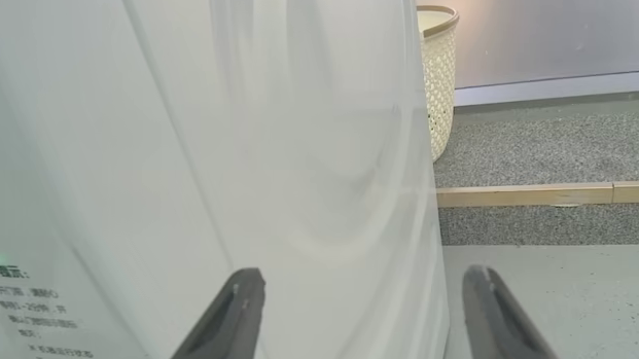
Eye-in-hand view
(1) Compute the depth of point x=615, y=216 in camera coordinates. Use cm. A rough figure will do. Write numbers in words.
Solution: Seventy-six centimetres.
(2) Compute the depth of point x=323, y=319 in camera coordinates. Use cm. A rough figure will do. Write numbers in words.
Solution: Twenty-nine centimetres.
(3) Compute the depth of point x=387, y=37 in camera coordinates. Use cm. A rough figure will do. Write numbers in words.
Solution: Forty centimetres.
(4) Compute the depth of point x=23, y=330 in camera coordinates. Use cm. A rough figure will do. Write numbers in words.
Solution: Seventeen centimetres.
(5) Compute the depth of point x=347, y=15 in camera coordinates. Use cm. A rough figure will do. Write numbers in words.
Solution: Thirty-two centimetres.
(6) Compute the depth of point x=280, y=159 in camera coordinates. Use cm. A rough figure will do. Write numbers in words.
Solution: Twenty-four centimetres.
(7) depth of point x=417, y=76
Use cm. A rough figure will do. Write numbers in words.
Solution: Fifty centimetres.
